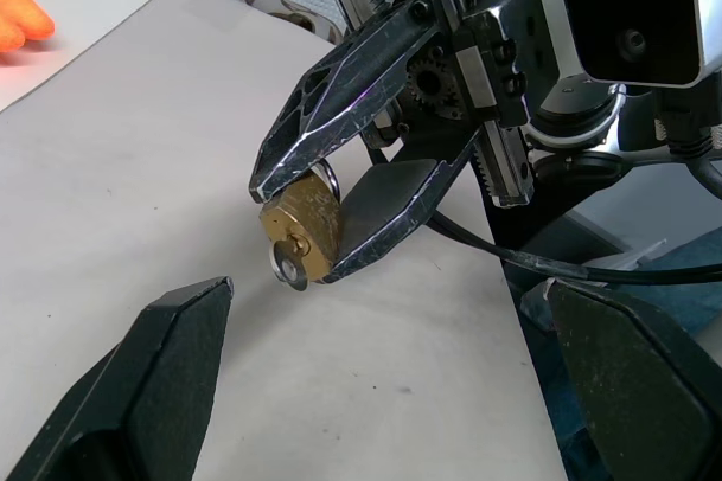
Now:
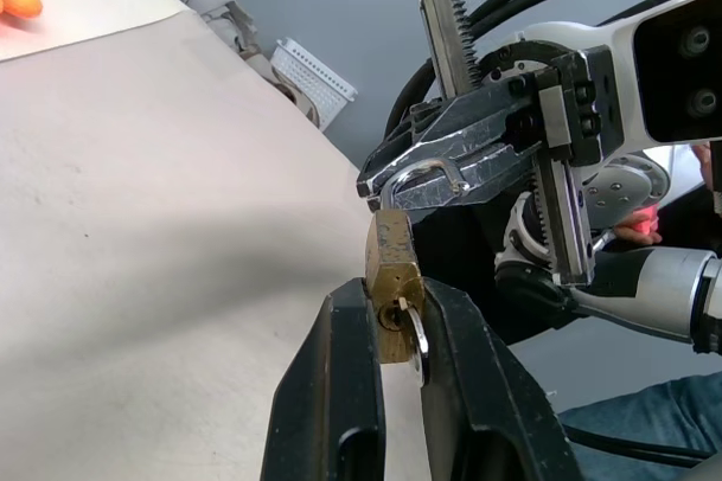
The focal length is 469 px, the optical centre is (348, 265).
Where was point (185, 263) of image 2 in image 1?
[243, 212]
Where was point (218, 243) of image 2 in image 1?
hidden
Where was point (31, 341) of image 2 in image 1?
[137, 306]
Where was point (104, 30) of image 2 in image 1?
[111, 23]
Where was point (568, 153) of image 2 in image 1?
moved
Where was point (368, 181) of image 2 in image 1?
moved
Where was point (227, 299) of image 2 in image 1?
hidden
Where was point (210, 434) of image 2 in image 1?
[302, 347]
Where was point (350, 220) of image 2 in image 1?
hidden
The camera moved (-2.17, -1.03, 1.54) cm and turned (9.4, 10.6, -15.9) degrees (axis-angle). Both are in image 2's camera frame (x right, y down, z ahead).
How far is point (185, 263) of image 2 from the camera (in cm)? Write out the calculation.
Match in image 1: (243, 212)
Lens distortion: small
With the camera's turn undone = (243, 212) rotated by (-9.4, -10.6, 15.9) degrees = (159, 247)
Disparity in x = 159 - 185 = -26 px
Pixels from centre = 159 - 348 = -189 px
Depth = (focal length * move right - pixels from centre * move ahead) / disparity = (469 * (-2.17) - (-189) * 1.54) / (-26) = (-1017.73 - (-291.06)) / (-26) = -726.67 / (-26) = 27.9 cm
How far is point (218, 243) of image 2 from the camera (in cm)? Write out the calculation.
Match in image 1: hidden, so can't triangulate
Depth by eye ≈ 32.3 cm
